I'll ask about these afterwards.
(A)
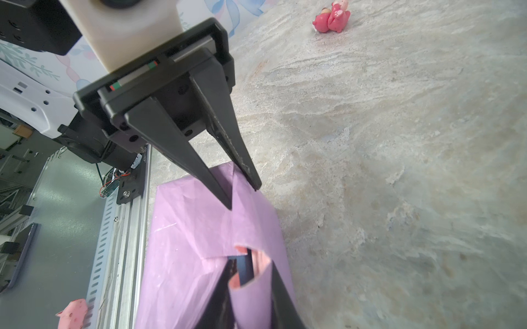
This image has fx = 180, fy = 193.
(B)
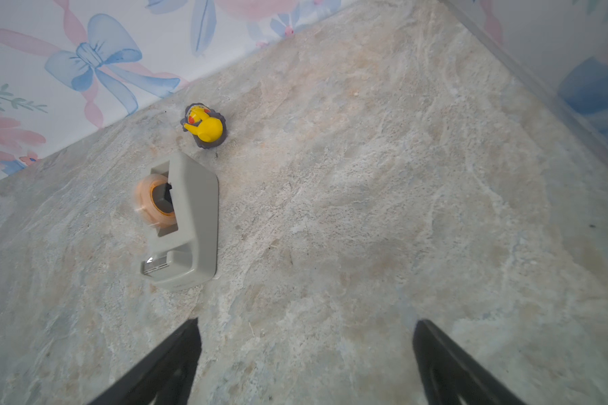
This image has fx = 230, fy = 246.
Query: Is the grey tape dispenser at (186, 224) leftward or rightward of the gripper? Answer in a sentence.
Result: The lateral correction needed for the grey tape dispenser at (186, 224) is to the left.
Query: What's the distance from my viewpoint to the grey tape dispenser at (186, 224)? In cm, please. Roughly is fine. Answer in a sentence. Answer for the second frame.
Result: The grey tape dispenser at (186, 224) sits 21 centimetres from the camera.
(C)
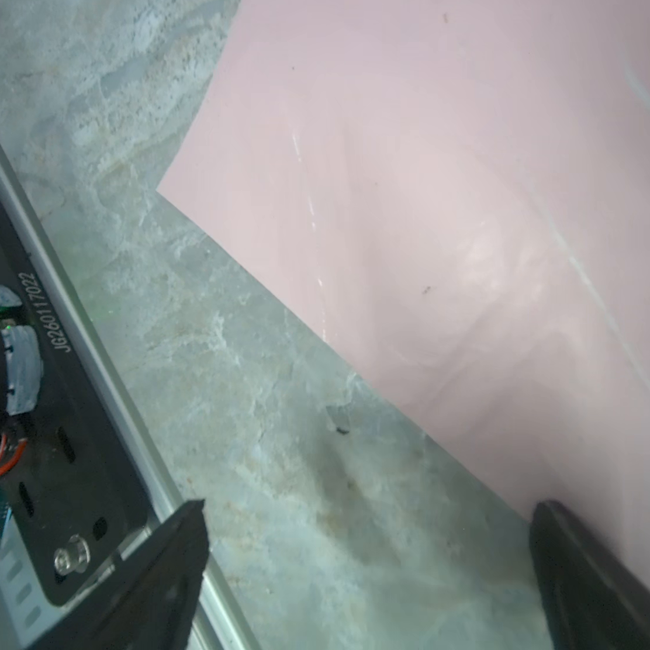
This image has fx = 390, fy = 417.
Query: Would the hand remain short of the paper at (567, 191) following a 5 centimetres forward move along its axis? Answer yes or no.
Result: no
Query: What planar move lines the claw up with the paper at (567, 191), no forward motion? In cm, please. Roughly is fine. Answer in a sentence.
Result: Lining up the fingers on the paper at (567, 191) means moving them 5 centimetres right and 7 centimetres up.
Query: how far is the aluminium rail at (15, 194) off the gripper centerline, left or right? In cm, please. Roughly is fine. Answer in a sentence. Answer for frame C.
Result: The sideways correction needed to align the end effector with the aluminium rail at (15, 194) is 17 centimetres left.
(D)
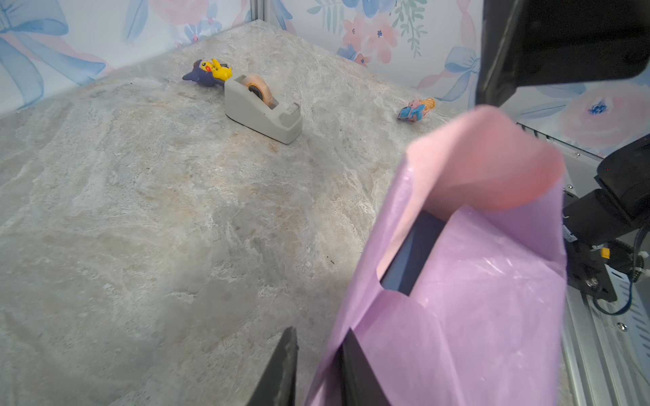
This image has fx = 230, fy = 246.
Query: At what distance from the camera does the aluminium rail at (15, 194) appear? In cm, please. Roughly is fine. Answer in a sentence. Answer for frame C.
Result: The estimated depth of the aluminium rail at (15, 194) from the camera is 19 centimetres.
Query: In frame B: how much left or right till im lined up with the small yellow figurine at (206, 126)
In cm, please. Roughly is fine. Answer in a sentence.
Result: The sideways correction needed to align the end effector with the small yellow figurine at (206, 126) is 12 centimetres left.
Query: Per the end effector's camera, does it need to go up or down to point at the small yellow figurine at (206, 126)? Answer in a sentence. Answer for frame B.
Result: In my own camera frame, to point at the small yellow figurine at (206, 126) I have to go up.
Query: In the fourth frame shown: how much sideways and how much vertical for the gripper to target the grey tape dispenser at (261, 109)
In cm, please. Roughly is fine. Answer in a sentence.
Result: Aiming the tool tip at the grey tape dispenser at (261, 109) without moving forward requires 8 centimetres left and 6 centimetres up.
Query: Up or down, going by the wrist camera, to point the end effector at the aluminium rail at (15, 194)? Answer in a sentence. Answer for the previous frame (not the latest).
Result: The gripper, to aim squarely at the aluminium rail at (15, 194), must move in the image up.
